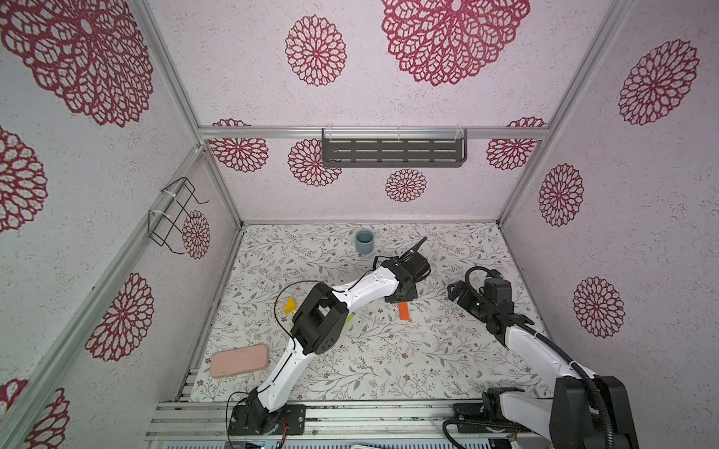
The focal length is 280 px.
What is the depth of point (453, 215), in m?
1.278
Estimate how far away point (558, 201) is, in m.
0.949
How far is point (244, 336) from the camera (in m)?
0.907
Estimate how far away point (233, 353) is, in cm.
87.7
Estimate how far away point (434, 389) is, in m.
0.810
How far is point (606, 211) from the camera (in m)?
0.760
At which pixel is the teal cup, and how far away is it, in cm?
(364, 240), 111.1 cm
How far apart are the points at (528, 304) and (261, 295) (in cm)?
95.1
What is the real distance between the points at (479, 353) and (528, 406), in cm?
31.7
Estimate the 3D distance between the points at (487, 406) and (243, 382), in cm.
66.9
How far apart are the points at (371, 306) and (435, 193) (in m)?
0.558
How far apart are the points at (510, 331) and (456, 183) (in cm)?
70.7
